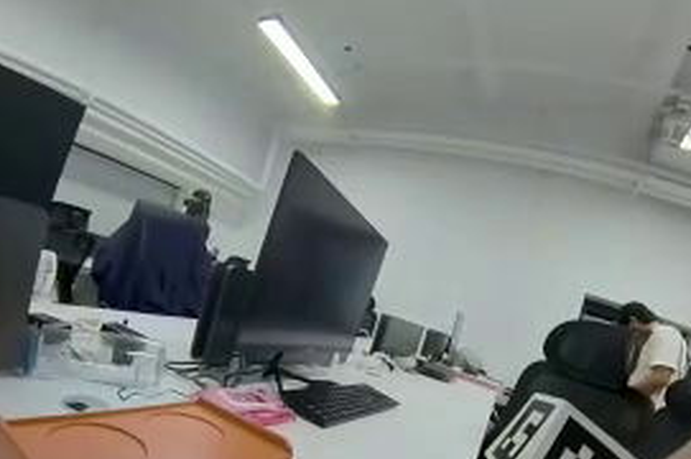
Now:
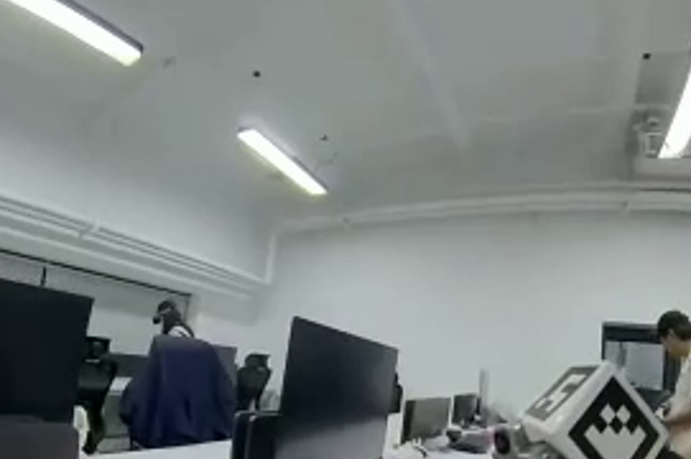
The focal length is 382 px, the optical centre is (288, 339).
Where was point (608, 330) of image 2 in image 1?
[588, 302]
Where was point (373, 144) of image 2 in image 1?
[397, 65]
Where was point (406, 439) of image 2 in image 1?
[376, 349]
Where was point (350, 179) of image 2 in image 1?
[365, 97]
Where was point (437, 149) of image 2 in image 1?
[461, 85]
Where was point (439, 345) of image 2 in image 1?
[424, 273]
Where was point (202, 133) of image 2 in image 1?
[221, 18]
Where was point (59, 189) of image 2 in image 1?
[60, 54]
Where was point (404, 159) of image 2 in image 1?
[425, 88]
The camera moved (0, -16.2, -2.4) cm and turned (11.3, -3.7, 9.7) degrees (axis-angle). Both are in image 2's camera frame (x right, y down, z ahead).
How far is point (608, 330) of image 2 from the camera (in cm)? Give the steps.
In image 1: (588, 302)
Lens distortion: too large to triangulate
Depth by eye ≈ 292.9 cm
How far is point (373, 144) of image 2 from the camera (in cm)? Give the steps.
In image 1: (397, 65)
Lens distortion: too large to triangulate
Depth by eye ≈ 373.4 cm
